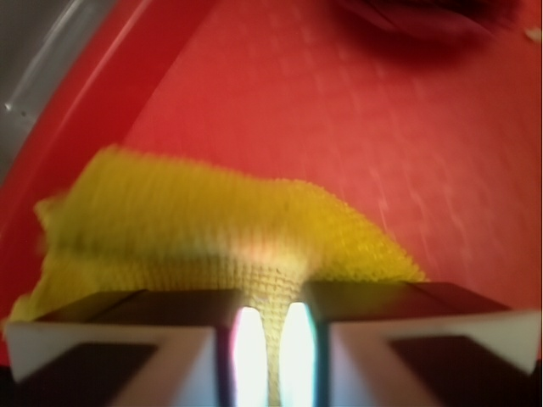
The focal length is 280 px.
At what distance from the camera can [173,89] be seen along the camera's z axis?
94 millimetres

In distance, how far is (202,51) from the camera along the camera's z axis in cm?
9.4

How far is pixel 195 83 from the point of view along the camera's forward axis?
9.3 centimetres

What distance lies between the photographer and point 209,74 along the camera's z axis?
3.67 inches

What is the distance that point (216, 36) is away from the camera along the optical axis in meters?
0.094

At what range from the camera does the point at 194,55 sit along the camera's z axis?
0.309 feet

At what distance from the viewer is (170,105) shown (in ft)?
0.308
